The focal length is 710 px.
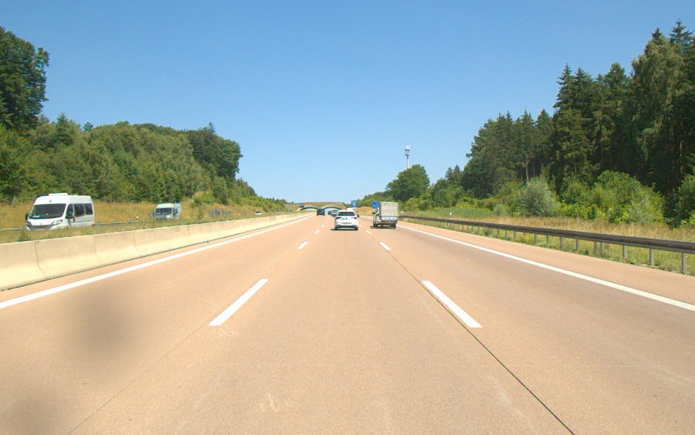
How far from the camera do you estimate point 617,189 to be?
6953 centimetres

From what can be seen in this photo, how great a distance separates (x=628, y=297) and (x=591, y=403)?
7385mm

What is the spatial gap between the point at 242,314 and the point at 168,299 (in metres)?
2.22

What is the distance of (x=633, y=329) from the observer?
908cm

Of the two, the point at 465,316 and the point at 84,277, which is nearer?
the point at 465,316

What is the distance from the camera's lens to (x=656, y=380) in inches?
251

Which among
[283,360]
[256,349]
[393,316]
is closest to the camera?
[283,360]

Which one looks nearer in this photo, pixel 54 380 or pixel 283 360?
pixel 54 380

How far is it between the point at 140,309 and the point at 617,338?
678cm

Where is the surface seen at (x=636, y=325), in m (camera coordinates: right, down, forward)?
(3.84, 1.37, 9.33)

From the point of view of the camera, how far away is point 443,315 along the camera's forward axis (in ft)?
33.6

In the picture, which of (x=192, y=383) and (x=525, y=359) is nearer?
(x=192, y=383)

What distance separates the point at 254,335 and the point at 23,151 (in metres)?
77.8

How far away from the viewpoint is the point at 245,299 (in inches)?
471

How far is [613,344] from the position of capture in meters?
8.07

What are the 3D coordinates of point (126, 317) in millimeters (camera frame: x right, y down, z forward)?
(-3111, 1336, 10014)

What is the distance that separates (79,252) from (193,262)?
3500 mm

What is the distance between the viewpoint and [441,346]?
787 cm

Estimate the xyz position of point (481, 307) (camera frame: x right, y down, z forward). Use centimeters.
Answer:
(211, 135, 1115)

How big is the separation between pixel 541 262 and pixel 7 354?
15.7 metres

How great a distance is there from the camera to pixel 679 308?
1094 centimetres

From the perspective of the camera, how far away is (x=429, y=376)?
6.53m

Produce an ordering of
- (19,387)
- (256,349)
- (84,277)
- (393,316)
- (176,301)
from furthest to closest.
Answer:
(84,277) → (176,301) → (393,316) → (256,349) → (19,387)
